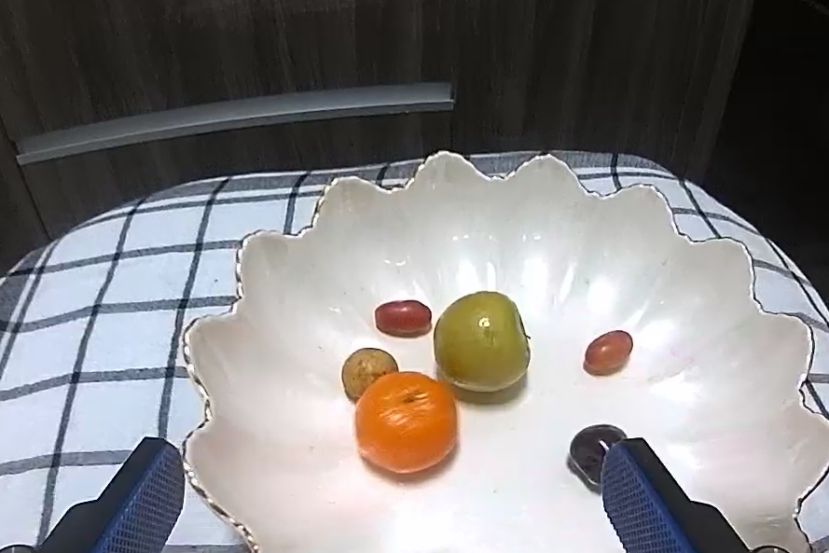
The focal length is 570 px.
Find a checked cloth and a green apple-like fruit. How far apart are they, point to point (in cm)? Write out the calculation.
Checked cloth: at (102, 325), depth ≈ 32.0 cm
Green apple-like fruit: at (481, 341), depth ≈ 25.7 cm
Difference in the image plane ≈ 21.9 cm
Depth difference = 32.0 - 25.7 = 6.3 cm
Distance = √(difference in the image plane² + depth difference²) = √(21.9² + 6.3²) = 22.8 cm
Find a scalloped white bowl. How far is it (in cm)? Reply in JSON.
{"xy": [726, 307], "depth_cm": 26.5}
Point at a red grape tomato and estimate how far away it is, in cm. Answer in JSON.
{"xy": [402, 316], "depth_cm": 30.4}
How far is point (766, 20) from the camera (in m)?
0.56
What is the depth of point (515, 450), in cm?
25.8
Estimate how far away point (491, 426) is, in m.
0.27
